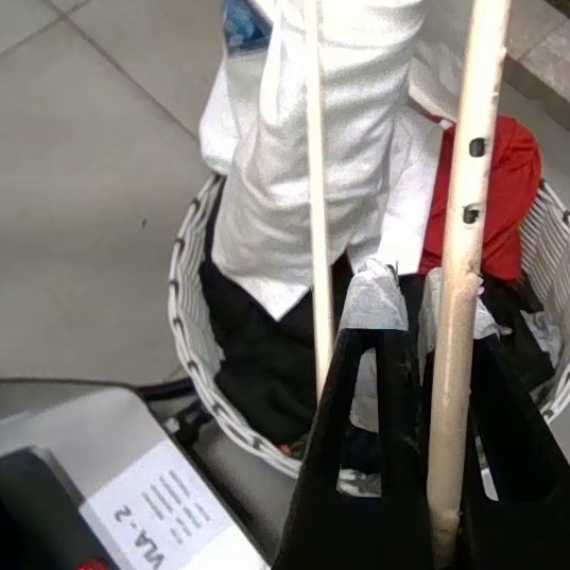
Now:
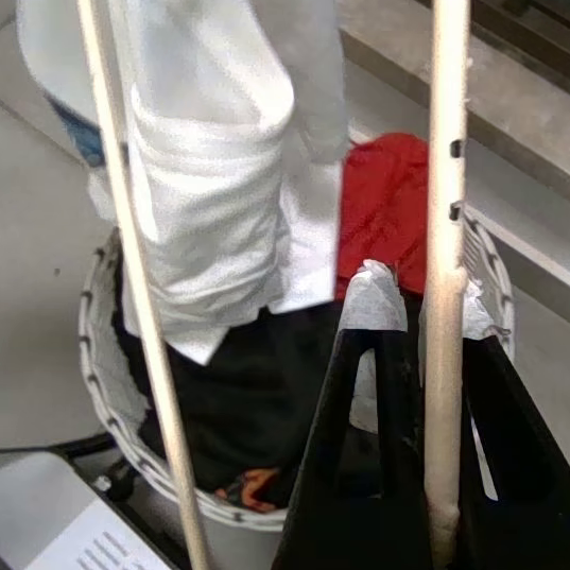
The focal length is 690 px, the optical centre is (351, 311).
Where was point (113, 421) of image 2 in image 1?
[192, 364]
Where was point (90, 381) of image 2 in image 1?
[175, 324]
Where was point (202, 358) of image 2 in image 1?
[278, 314]
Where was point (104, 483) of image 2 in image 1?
[174, 425]
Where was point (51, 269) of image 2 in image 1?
[139, 219]
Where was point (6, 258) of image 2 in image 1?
[98, 204]
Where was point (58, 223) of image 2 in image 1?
[150, 176]
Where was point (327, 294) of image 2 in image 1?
[412, 266]
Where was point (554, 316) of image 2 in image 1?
out of view
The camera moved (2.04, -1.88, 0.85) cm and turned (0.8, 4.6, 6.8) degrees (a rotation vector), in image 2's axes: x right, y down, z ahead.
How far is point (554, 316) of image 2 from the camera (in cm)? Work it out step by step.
In image 1: out of view, so can't triangulate
Estimated depth ~ 96.4 cm
